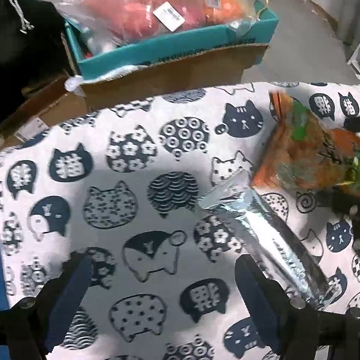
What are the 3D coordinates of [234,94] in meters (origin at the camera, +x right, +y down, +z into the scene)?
(0.051, -0.078, 0.195)

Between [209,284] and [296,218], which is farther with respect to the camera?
[296,218]

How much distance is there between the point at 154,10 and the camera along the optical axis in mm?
238

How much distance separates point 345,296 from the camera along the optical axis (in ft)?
0.53

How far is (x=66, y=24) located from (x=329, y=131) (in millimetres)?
388

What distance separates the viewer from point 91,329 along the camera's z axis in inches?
5.14

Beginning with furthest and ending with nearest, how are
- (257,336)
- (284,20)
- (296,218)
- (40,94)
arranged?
(284,20) > (40,94) > (296,218) > (257,336)

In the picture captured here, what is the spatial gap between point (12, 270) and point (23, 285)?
0.02 meters

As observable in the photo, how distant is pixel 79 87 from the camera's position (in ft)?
0.96

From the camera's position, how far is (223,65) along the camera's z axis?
1.229 feet

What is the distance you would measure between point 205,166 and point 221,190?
0.03 m

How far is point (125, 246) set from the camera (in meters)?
0.16

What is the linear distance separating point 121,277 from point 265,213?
114 mm

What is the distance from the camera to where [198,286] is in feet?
0.52

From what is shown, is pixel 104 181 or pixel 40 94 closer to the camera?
pixel 104 181

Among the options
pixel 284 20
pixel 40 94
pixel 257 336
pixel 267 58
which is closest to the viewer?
pixel 257 336

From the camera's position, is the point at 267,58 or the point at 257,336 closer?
the point at 257,336

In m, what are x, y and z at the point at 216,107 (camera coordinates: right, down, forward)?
(0.032, -0.064, 0.191)

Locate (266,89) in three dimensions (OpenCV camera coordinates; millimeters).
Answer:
(86, -89, 201)

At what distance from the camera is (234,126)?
19.2 centimetres

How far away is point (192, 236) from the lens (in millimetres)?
171

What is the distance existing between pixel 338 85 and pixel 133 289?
1.028ft

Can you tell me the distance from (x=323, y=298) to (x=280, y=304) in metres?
0.12
